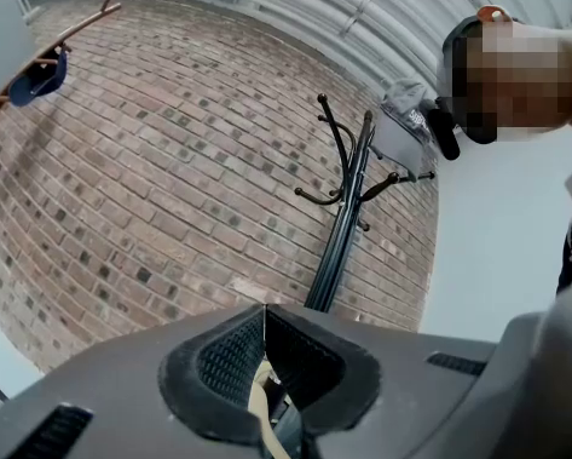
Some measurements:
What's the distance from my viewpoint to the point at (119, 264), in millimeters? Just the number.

421

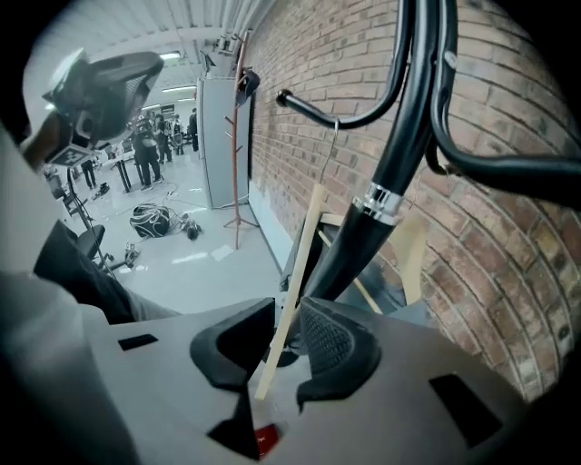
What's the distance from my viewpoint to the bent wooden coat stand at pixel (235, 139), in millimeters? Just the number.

872

